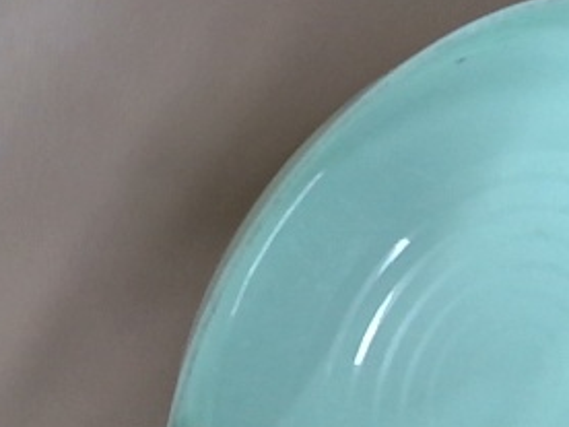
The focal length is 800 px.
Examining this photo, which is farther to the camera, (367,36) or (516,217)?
(367,36)

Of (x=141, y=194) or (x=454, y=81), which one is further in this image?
(x=141, y=194)

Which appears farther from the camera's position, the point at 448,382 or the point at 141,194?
the point at 141,194

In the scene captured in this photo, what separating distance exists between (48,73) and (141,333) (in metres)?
0.100

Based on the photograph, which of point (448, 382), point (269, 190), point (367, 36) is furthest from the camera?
point (367, 36)

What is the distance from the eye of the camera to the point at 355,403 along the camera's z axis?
196 millimetres

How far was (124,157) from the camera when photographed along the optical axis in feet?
0.905

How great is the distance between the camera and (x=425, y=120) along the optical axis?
7.25 inches

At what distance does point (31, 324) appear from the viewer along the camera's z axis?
11.27 inches

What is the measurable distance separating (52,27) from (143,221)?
0.074 meters

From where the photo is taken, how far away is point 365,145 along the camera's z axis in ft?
0.596

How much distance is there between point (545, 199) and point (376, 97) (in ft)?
0.167

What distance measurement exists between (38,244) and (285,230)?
131 mm

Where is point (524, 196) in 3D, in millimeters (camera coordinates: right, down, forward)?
(57, -4, 195)

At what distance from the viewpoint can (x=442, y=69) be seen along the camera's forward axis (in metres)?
0.181

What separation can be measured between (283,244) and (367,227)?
0.021 meters

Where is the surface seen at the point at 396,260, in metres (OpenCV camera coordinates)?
(0.026, 0.011, 0.192)

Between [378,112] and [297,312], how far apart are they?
49 millimetres

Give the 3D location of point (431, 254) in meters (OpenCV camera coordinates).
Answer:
(0.035, 0.010, 0.194)

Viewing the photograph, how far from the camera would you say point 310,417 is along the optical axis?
0.632 ft

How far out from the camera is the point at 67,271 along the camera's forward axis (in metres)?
0.283

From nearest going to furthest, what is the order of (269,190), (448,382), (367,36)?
(269,190) → (448,382) → (367,36)

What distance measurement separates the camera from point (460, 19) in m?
0.282
